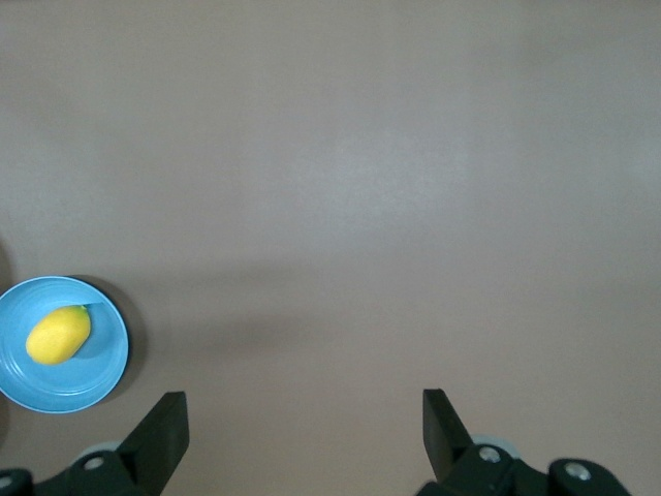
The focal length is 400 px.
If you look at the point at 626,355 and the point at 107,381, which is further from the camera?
the point at 626,355

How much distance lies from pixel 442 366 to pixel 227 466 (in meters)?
0.37

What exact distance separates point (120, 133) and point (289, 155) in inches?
9.64

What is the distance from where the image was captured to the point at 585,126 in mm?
600

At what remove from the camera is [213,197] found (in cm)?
58.3

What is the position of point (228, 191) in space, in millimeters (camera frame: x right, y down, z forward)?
(-152, -85, 584)

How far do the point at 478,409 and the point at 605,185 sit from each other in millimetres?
400

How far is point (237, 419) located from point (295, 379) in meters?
0.11

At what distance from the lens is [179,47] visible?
565mm

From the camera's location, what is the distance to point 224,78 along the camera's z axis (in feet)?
1.87

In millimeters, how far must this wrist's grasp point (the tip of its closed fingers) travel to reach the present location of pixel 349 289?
441

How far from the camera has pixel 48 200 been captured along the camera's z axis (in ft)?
1.88

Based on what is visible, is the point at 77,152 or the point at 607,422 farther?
the point at 607,422

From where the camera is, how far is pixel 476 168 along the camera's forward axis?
1.962 ft

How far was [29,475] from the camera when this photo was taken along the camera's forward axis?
101mm

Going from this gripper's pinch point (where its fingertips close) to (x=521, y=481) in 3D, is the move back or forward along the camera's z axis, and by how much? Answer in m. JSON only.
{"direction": "back", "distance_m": 0.065}

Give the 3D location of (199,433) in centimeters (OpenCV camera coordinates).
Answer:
(-20.5, 28.2, 61.0)

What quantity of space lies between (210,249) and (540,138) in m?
0.52

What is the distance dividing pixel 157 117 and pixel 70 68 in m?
0.14

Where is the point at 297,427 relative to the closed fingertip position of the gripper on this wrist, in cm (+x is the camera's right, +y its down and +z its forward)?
(-4.3, 21.5, 45.2)

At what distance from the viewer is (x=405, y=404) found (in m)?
0.62

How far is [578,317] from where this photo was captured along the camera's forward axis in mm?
623

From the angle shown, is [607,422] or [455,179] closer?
[455,179]

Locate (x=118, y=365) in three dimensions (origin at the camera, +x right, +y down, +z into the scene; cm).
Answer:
(-31.4, 16.9, 58.0)

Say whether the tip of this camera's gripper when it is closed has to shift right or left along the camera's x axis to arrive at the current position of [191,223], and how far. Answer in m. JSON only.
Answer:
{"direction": "left", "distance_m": 0.196}
